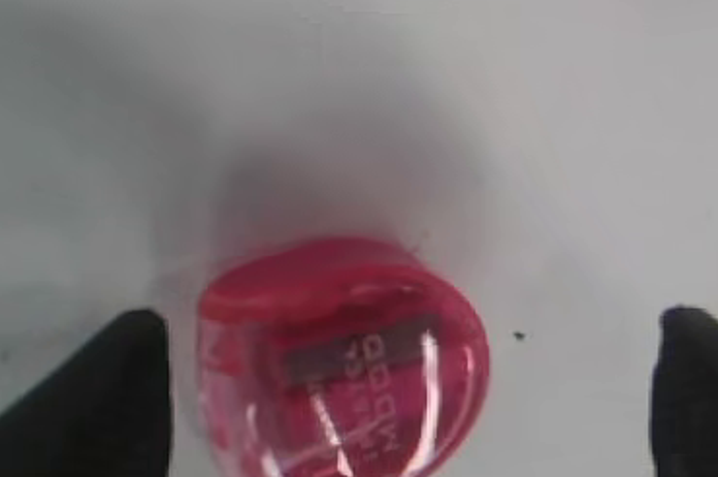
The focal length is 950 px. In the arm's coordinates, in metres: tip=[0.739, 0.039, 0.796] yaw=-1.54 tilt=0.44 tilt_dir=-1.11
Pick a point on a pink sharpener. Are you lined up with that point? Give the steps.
Pink sharpener: at (342, 381)
Going straight down, the gripper lands at: (377, 339)
Gap right in the picture ≈ -0.005 m
Gap up in the picture ≈ -0.005 m
Picture right, in the arm's axes = (cos(yaw), sin(yaw)) = (cos(-1.54), sin(-1.54)) = (0.031, -1.000)
Picture up, in the arm's axes = (-sin(yaw), cos(yaw)) = (1.000, 0.031)
Move = gap right × picture right + gap up × picture up = -0.005 × (0.031, -1.000) + (-0.005) × (1.000, 0.031) = (-0.005, 0.005) m
Target = tip + move = (0.739, 0.039) + (-0.005, 0.005) = (0.734, 0.044) m
Distance to move = √((-0.005)² + 0.005²) = 0.007 m
Lined up (within 0.02 m)? 0.007 < 0.02, so yes
